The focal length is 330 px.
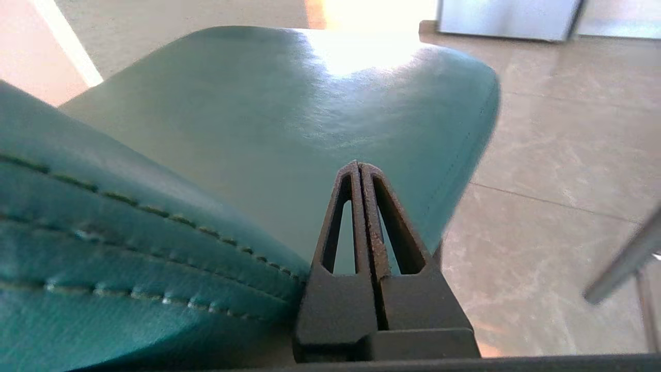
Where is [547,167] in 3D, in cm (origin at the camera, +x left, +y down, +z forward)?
(-66.5, -6.7, 102.6)

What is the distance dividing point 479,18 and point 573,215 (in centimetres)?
132.7

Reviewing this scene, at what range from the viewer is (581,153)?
1.051m

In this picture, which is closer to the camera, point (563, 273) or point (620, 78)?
point (563, 273)

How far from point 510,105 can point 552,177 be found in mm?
404

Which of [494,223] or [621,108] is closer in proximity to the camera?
[494,223]

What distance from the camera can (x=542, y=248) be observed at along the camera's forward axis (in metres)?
0.831

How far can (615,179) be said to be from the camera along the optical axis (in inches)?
37.77

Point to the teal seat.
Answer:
[289,114]

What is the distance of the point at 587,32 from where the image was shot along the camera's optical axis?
153.5 centimetres

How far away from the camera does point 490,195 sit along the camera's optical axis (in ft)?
3.200

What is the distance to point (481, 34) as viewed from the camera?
1.784 metres

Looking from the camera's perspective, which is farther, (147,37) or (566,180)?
(566,180)

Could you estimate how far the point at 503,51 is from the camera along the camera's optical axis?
1.583m

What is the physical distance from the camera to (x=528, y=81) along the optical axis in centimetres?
138.1

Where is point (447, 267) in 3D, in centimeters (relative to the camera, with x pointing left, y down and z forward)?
(-28.5, 19.6, 82.6)

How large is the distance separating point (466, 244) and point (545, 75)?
0.987m

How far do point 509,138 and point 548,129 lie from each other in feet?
0.474
